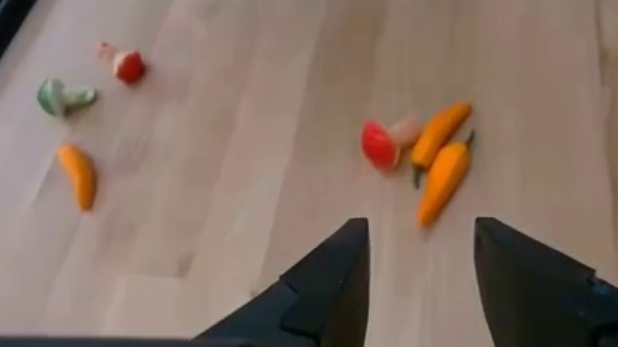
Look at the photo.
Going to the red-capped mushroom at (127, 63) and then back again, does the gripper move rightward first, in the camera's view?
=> no
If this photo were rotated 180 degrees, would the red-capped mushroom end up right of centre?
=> yes
